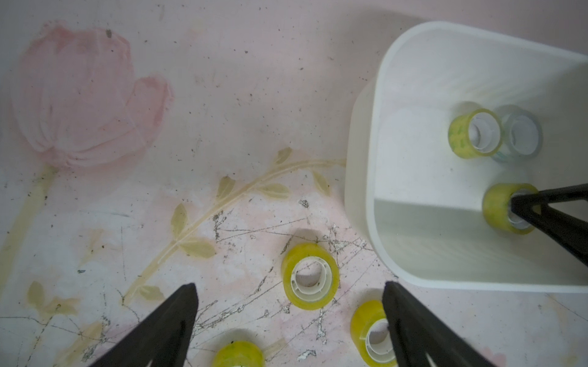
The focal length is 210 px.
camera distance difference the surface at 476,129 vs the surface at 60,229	0.055 m.
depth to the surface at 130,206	0.166 m.
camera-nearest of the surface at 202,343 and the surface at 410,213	The surface at 202,343.
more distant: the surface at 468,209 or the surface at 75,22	The surface at 468,209.
